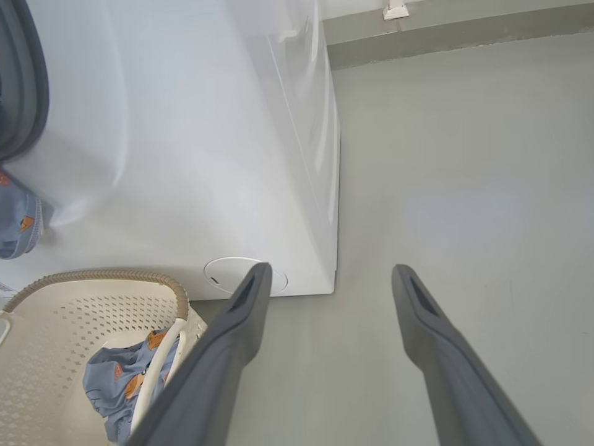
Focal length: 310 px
**What's the camera's distance to the spot at pixel <312, 57> in centimeters? Roughly is fine. Leave out the unit.**
39

**Would you say the spot at pixel <87, 127> lies more than 20 centimetres from where the camera is?**
yes

**Distance of the spot at pixel <99, 140> from the lens in centimeters? Roughly is fine. Leave out the unit.**
27

